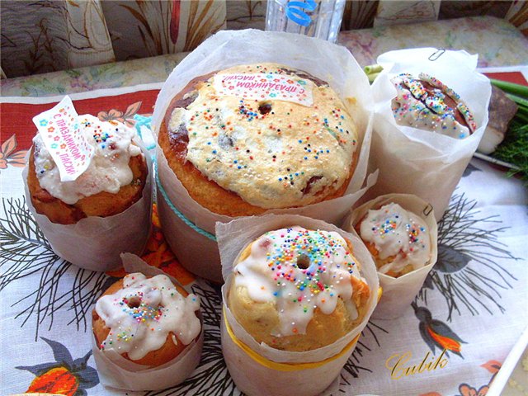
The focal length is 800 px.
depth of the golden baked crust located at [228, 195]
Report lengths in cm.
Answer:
59.3 cm
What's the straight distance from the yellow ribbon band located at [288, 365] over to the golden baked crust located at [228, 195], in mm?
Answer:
130 mm
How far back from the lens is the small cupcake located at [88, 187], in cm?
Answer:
60.0 cm
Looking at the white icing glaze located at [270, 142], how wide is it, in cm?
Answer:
14.1 cm
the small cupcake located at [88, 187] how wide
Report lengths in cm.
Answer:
9.8 cm
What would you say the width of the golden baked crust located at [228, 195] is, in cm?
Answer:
14.7 cm
